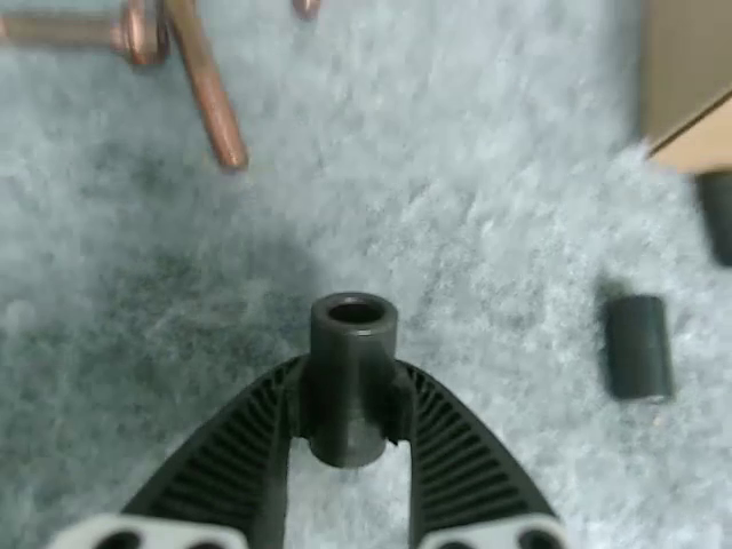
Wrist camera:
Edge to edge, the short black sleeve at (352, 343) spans 23 mm.
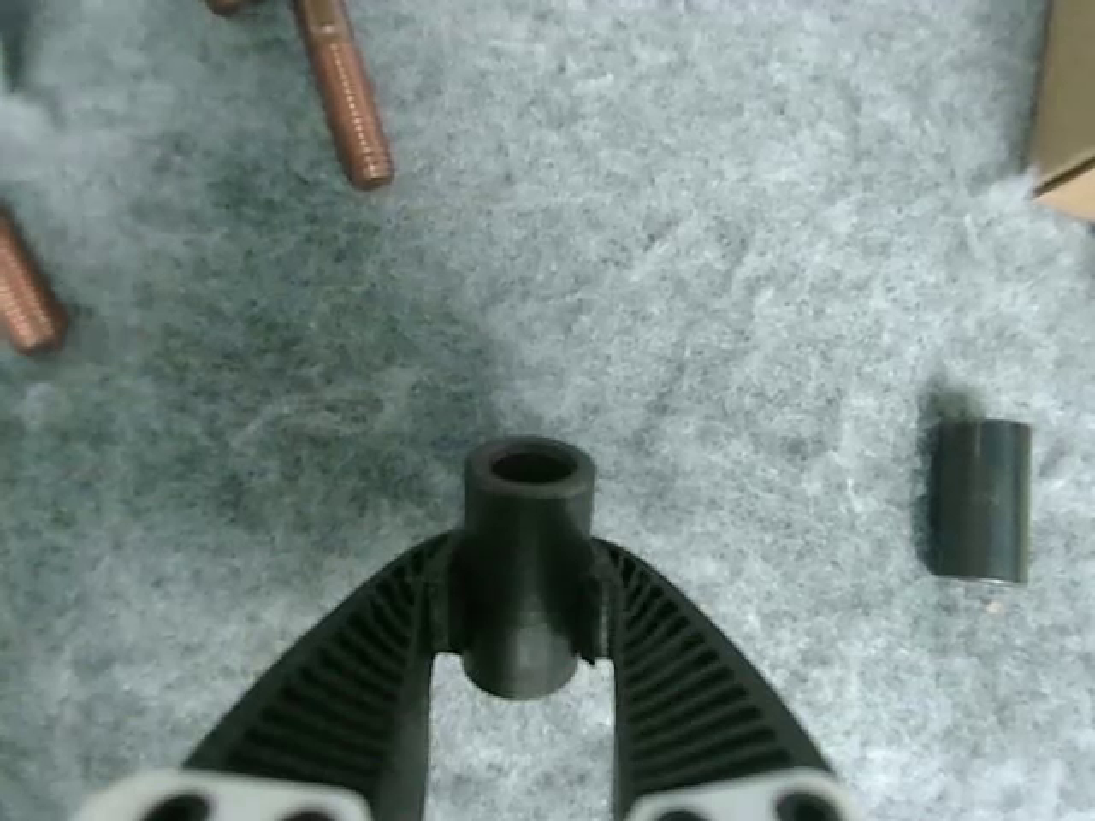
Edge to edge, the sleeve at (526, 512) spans 22 mm.
